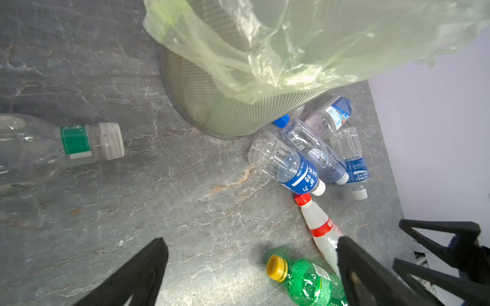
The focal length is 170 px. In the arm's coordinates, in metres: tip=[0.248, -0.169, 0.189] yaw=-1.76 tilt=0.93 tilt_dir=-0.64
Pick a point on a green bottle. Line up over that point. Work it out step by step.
Green bottle: pixel (314, 287)
Spot straight below the gripper: (180, 230)
Gap right in the image ≈ 0.187 m
Gap up in the image ≈ -0.077 m
Image right, in the arm's axes = (cos(yaw), sin(yaw)) = (cos(-1.76), sin(-1.76)) = (-0.188, -0.982)
Image up, in the arm's axes = (-sin(yaw), cos(yaw)) = (0.982, -0.188)
Move = gap right × image right + gap up × image up = 0.187 × (-0.188, -0.982) + (-0.077) × (0.982, -0.188) = (-0.111, -0.169) m
Target = tip + move = (0.248, -0.169) + (-0.111, -0.169) = (0.137, -0.338) m
Distance to move = √((-0.111)² + (-0.169)²) = 0.202 m
Lined up already (within 0.02 m)? 0.202 ≥ 0.02, so no
